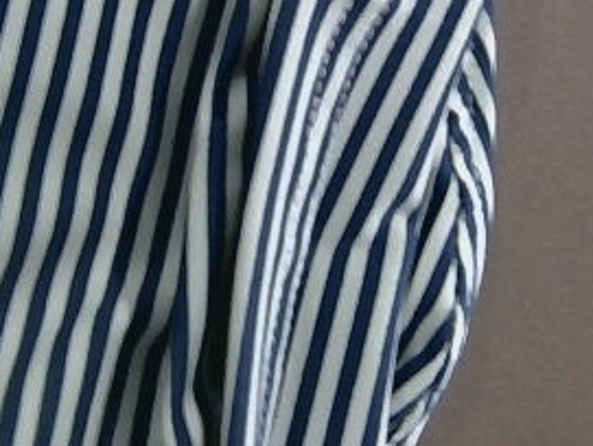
pixel (208,267) camera distance: 0.171 m
camera range to pixel (103,350): 0.172 m
pixel (357,134) camera distance: 0.178 m
depth reading for pixel (204,230): 0.171 m
pixel (421,79) depth (from camera): 0.180 m
